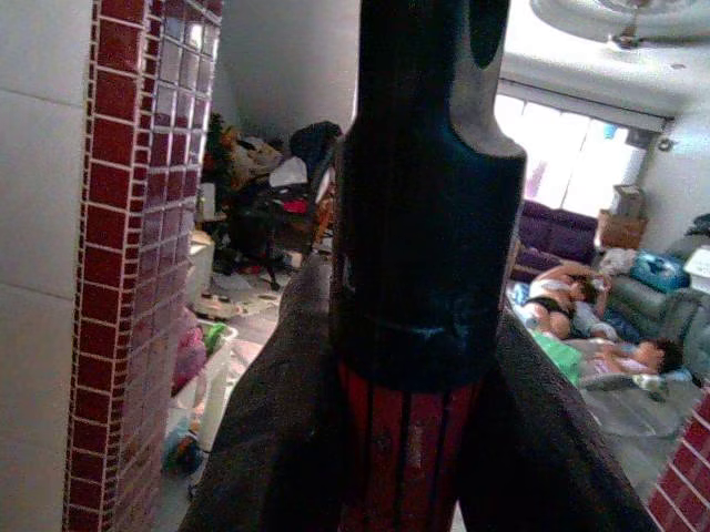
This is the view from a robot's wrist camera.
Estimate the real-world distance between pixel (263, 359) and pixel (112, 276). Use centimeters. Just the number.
54.9

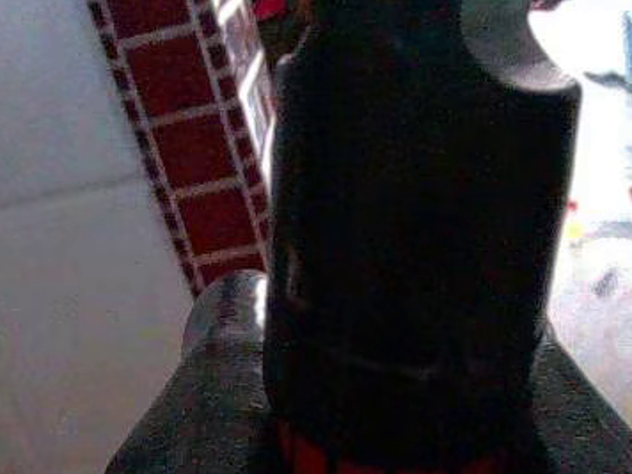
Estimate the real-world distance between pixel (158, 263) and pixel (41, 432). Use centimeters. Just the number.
19.7

